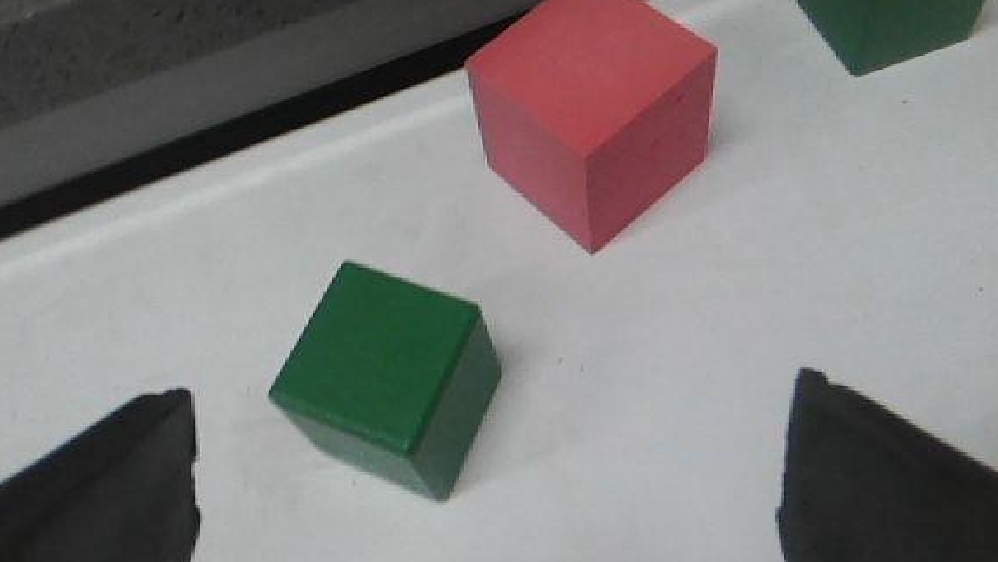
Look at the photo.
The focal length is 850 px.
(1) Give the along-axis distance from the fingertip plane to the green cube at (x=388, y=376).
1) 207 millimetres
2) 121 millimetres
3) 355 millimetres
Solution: 2)
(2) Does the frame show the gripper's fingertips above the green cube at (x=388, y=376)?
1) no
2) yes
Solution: 1)
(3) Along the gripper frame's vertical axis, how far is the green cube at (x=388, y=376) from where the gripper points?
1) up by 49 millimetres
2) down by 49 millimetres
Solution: 2)
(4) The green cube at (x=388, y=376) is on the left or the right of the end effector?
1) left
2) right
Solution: 1)
